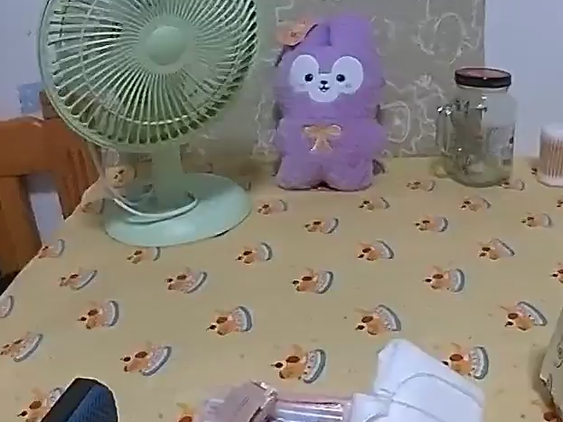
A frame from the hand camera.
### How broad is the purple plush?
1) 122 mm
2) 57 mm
1) 122 mm

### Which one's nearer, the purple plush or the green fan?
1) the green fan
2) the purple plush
1) the green fan

